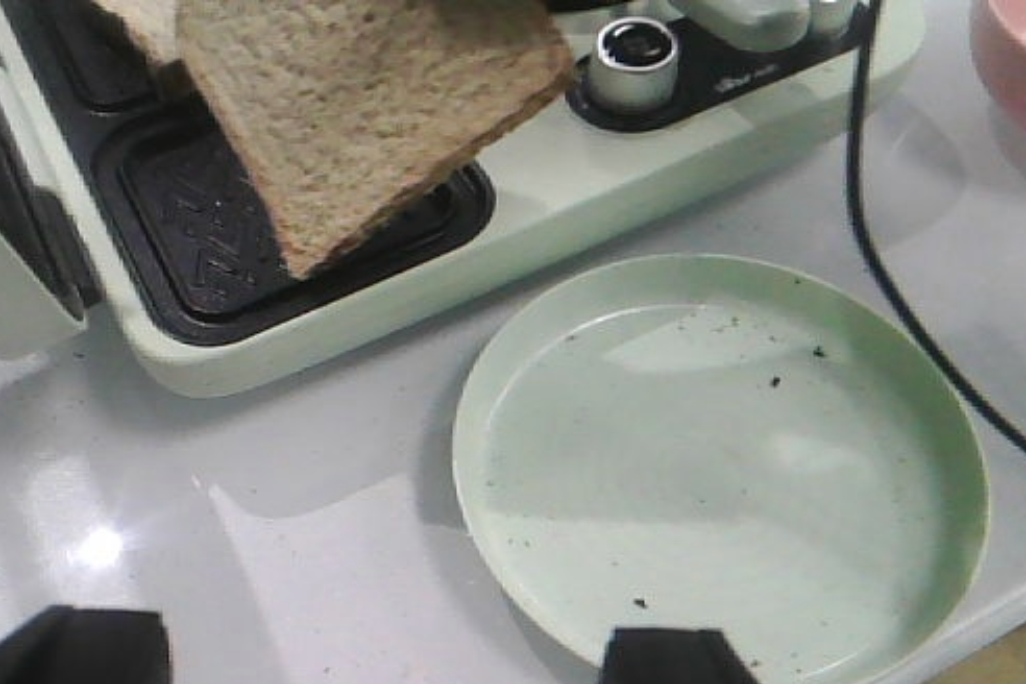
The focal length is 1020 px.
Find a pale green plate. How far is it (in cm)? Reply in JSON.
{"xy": [724, 461], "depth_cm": 38.1}
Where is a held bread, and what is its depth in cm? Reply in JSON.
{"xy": [351, 107], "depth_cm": 32.0}
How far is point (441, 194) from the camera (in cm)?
38.3
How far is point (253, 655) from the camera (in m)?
0.359
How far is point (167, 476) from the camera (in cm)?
39.7
